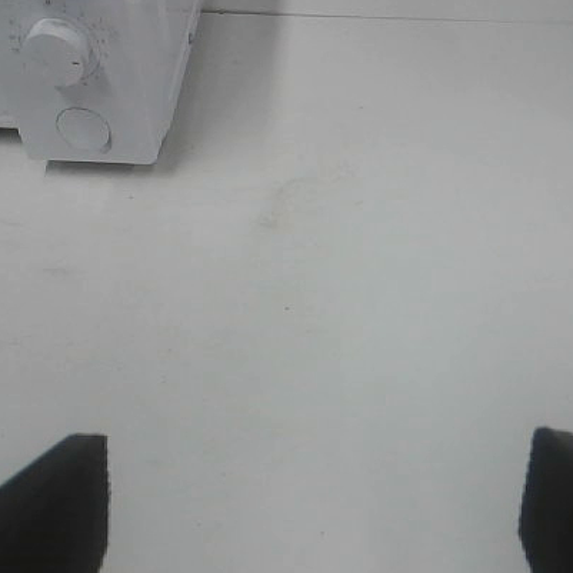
Compute the distance along the gripper's forward axis from the finger tips to the round button at <83, 129>.
=> 39.8 centimeters ahead.
Looking down the gripper's axis, how far ahead of the tips is the microwave at <75, 65>?
=> Still 35.6 centimeters.
lateral/vertical alignment correction for the microwave at <75, 65>
=> Correction is 13.8 centimeters to the left and 4.9 centimeters up.
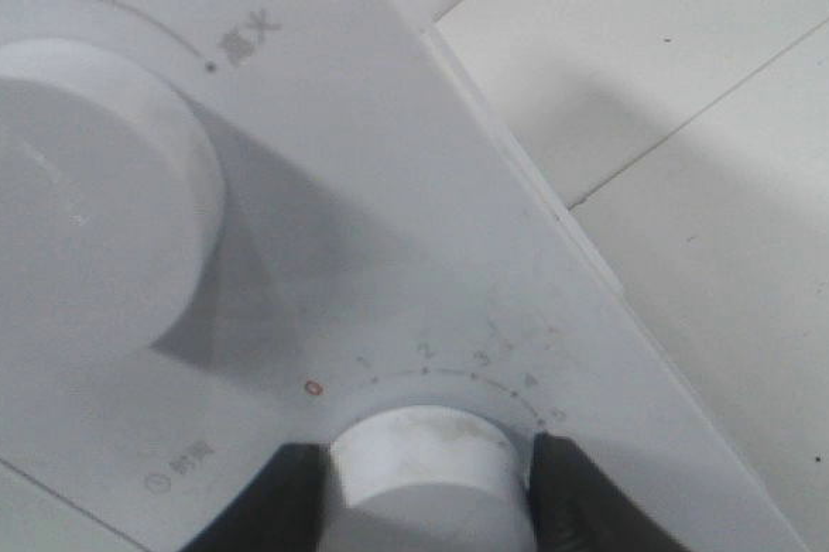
lateral/vertical alignment correction for the round button at <98, 187>
=> Correction is 3.8 centimeters to the left and 5.6 centimeters up.
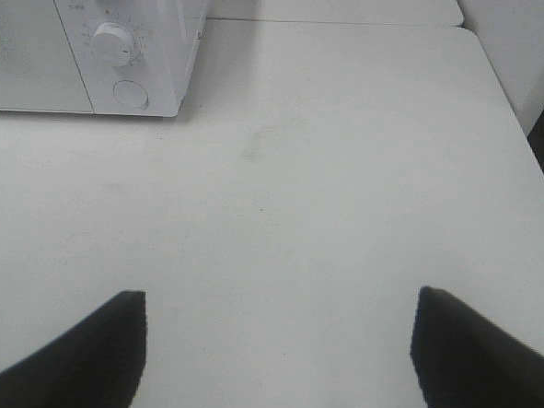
lateral/vertical alignment correction for the microwave at <118, 57>
=> Correction is 14.6 centimeters to the left and 4.5 centimeters up.
